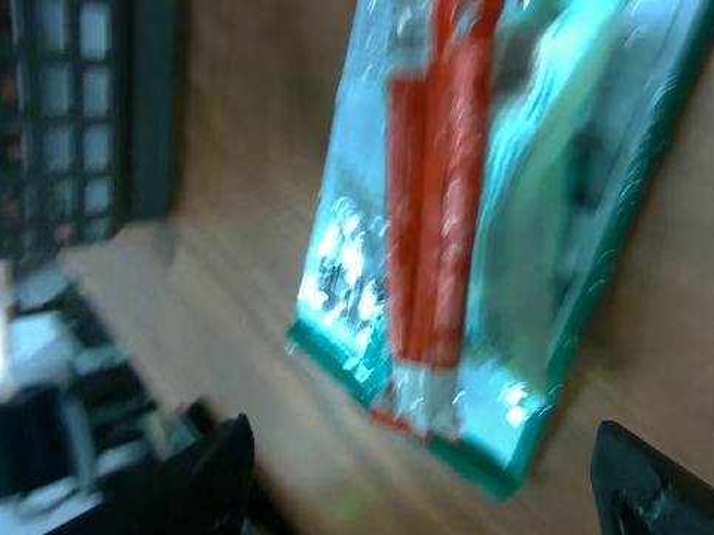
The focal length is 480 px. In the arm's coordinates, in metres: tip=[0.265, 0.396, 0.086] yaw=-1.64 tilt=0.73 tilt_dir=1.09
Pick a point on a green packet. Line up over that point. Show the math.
Green packet: pixel (670, 30)
Spot straight below the gripper: (599, 333)
Error right in the picture ≈ 0.019 m
Error up in the picture ≈ 0.094 m
Picture right, in the arm's axes = (cos(yaw), sin(yaw)) = (cos(-1.64), sin(-1.64)) = (-0.069, -0.998)
Picture up, in the arm's axes = (-sin(yaw), cos(yaw)) = (0.998, -0.069)
Move = error right × picture right + error up × picture up = 0.019 × (-0.069, -0.998) + 0.094 × (0.998, -0.069) = (0.093, -0.025) m
Target = tip + move = (0.265, 0.396) + (0.093, -0.025) = (0.358, 0.371) m
Length of the move = √(0.093² + (-0.025)²) = 0.096 m
Already lined up (within 0.02 m)? 0.096 ≥ 0.02, so no
